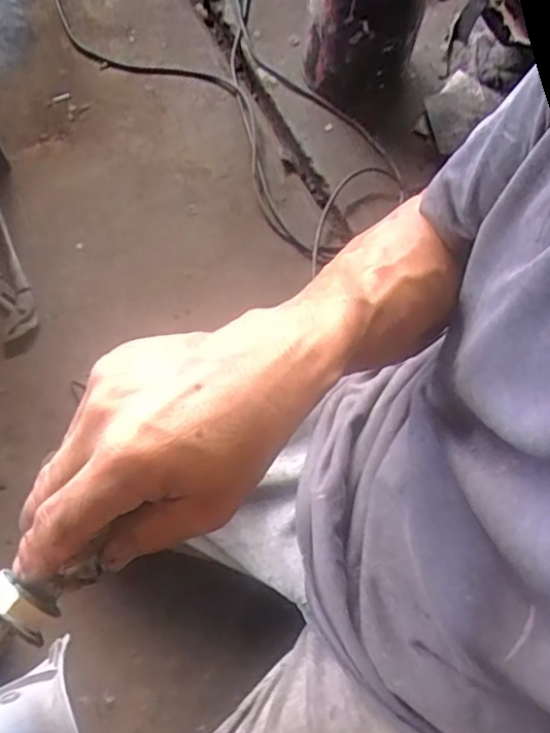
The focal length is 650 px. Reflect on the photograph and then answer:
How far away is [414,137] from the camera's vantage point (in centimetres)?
93.6

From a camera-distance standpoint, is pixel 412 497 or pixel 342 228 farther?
pixel 342 228

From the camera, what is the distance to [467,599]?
36.2cm

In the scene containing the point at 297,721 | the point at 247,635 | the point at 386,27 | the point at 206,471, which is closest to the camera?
the point at 206,471

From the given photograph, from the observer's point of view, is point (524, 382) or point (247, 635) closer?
point (524, 382)

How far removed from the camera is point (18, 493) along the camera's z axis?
74.6 centimetres

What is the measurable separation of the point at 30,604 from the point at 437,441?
25.2cm

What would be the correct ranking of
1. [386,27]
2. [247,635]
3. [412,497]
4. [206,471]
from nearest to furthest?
[206,471], [412,497], [247,635], [386,27]

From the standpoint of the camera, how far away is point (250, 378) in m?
0.260

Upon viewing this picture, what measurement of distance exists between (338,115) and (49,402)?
22.38 inches

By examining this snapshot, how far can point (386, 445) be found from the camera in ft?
1.554

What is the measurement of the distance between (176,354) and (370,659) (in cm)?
27.0

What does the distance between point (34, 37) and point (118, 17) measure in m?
0.129

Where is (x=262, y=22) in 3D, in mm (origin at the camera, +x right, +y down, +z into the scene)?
(-19, -521, 1025)

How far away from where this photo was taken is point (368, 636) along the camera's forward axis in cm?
42.4

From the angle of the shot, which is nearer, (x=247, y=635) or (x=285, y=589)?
(x=285, y=589)

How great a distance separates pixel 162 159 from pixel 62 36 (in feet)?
0.916

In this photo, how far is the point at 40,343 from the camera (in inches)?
32.52

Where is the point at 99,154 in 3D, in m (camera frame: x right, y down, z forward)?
(-0.245, -0.294, 0.931)

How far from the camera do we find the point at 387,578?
43.5 centimetres

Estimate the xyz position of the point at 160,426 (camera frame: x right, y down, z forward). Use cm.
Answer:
(-4.2, 2.2, 23.9)

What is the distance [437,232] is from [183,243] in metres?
0.545

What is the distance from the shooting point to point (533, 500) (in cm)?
31.2
